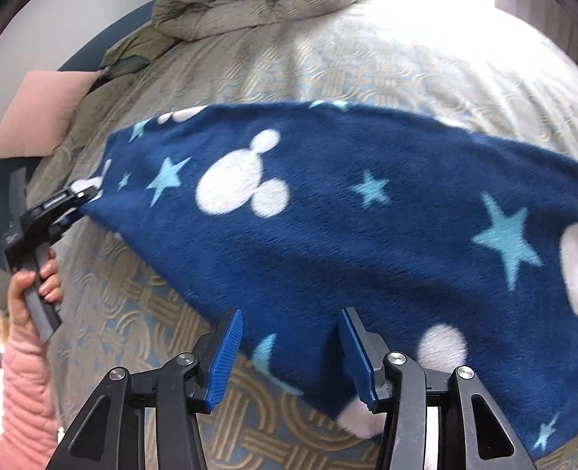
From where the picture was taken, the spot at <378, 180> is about 15.1 centimetres away.
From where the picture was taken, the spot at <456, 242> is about 11.8 centimetres away.
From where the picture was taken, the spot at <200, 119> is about 23.9 centimetres away.
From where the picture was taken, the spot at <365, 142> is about 16.8 centimetres away.
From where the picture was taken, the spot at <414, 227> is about 13.1 centimetres away.
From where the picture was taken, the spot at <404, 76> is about 24.2 centimetres away.
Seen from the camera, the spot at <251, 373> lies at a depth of 13.6 centimetres.
